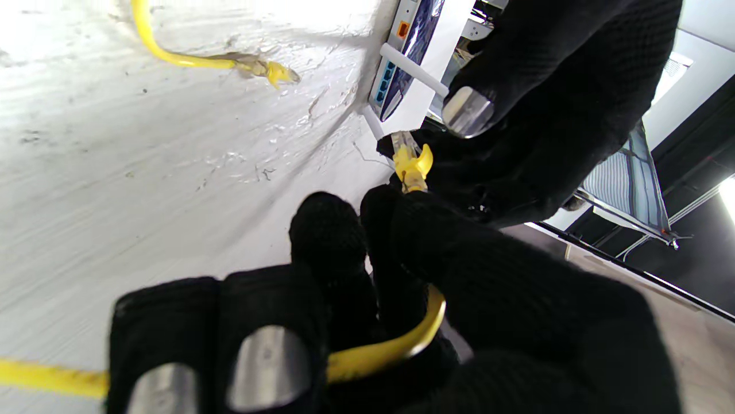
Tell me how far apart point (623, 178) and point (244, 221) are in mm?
2031

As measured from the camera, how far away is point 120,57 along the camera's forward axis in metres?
0.140

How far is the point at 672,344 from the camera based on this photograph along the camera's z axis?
0.773m

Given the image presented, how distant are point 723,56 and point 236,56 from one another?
187.88 inches

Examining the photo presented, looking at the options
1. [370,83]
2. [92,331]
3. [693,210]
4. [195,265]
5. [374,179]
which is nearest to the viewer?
[92,331]

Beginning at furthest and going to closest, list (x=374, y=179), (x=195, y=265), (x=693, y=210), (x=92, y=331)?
(x=693, y=210)
(x=374, y=179)
(x=195, y=265)
(x=92, y=331)

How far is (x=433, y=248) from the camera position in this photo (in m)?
0.076

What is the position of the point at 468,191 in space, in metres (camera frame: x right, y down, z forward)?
(0.048, -0.008, 0.141)

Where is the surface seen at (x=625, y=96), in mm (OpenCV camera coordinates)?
(102, -43, 121)

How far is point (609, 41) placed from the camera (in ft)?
0.381

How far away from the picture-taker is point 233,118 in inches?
8.81

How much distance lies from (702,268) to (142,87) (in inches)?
177.30

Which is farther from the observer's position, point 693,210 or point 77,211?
point 693,210

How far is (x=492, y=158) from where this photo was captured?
0.147 metres

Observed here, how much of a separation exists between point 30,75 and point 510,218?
200 mm

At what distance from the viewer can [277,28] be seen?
21.4 cm

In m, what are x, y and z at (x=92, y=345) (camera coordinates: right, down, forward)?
(-0.189, 0.096, 0.216)

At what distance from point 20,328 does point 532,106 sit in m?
0.287

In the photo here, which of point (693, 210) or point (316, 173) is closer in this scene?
point (316, 173)

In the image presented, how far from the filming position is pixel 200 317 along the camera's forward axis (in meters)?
0.060

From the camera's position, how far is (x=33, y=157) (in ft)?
0.430

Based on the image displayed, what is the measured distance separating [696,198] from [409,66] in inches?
189.32

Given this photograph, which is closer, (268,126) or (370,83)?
(268,126)
